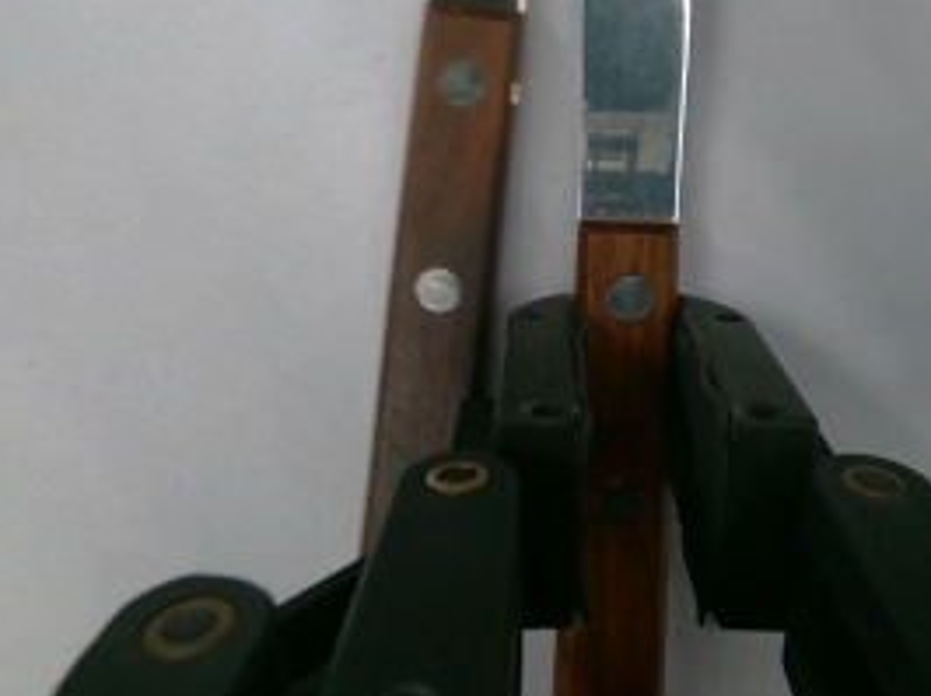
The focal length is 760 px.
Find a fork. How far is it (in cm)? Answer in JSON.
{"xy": [453, 211], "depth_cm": 9.8}
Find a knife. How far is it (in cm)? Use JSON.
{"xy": [628, 232], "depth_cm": 8.6}
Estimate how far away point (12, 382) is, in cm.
11.0
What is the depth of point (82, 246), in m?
0.11
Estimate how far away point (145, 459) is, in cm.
11.1
